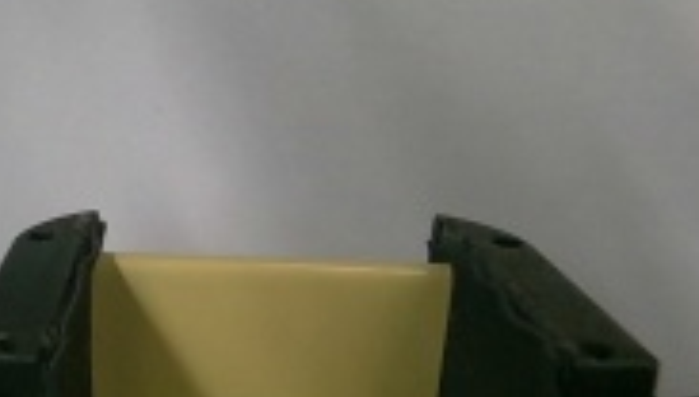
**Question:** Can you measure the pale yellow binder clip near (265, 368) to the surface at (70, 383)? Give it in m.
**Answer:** 0.022 metres

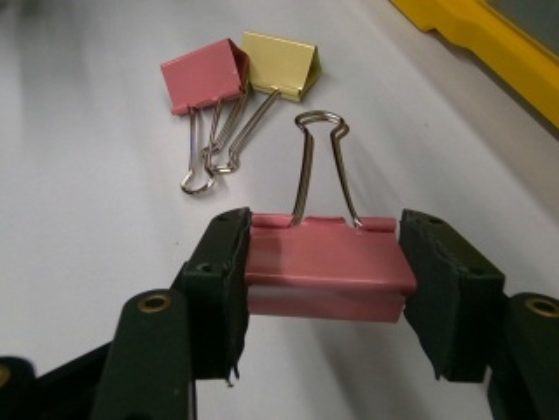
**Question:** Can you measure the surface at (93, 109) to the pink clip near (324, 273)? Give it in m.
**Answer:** 0.197 metres

